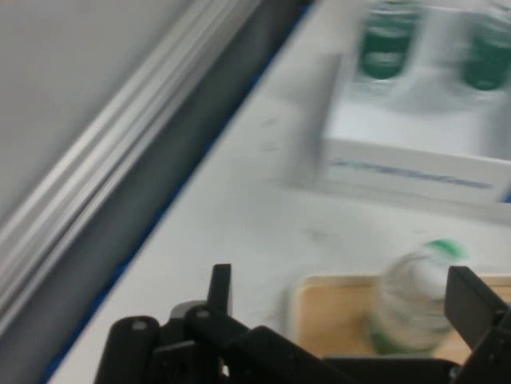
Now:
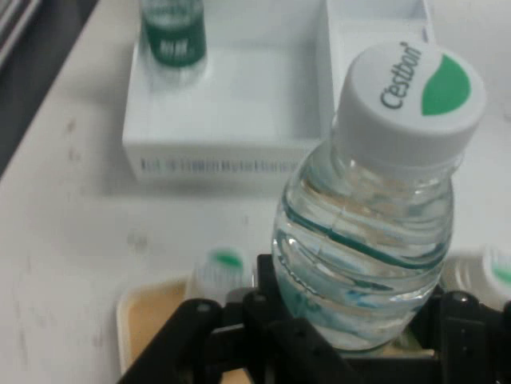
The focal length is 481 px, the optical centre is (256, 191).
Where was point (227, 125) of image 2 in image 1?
[414, 135]
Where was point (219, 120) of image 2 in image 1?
[407, 129]
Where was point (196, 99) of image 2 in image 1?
[385, 108]
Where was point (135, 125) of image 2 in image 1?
[334, 122]
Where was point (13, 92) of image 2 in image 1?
[217, 85]
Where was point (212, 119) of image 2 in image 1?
[400, 128]
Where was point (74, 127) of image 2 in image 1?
[273, 120]
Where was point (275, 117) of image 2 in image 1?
[465, 133]
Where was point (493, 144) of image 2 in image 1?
out of view
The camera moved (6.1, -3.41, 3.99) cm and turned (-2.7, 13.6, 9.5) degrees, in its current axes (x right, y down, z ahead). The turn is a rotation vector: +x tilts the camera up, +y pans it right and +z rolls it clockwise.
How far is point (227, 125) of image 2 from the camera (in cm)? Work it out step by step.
Same point in image 1: (414, 135)
Lens distortion: small
Without the rotation = (414, 135) rotated by (2.7, -13.6, -9.5) degrees = (283, 100)
Disparity in x = 283 - 227 = 56 px
Pixels from centre = 283 - 256 = 27 px
Depth = (focal length * move right - pixels from centre * move ahead) / disparity = (481 * 6.1 - 27 * 3.99) / 56 = (2934.1 - 107.73) / 56 = 2826.37 / 56 = 50.5 cm
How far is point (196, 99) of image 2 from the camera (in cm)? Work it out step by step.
Same point in image 1: (385, 108)
Lens distortion: small
Without the rotation = (385, 108) rotated by (2.7, -13.6, -9.5) degrees = (252, 77)
Disparity in x = 252 - 196 = 56 px
Pixels from centre = 252 - 256 = -4 px
Depth = (focal length * move right - pixels from centre * move ahead) / disparity = (481 * 6.1 - (-4) * 3.99) / 56 = (2934.1 - (-15.96)) / 56 = 2950.06 / 56 = 52.7 cm
